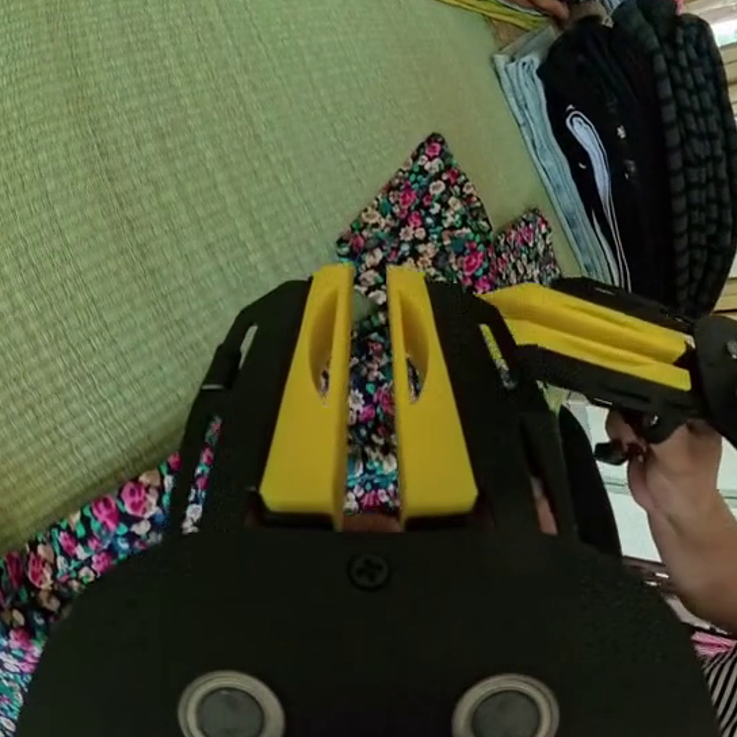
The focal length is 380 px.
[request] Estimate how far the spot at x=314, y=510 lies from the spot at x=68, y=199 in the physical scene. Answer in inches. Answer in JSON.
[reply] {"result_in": 9.0}
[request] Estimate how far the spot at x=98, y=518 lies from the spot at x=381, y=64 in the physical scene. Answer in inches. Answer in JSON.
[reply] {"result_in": 17.7}
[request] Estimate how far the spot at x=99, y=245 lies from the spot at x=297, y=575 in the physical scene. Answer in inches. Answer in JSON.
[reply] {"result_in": 8.8}
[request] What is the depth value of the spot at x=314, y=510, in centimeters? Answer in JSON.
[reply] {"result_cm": 6.9}
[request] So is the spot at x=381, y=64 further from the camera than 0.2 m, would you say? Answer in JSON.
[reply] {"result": true}
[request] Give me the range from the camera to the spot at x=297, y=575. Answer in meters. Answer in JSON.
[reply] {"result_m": 0.054}
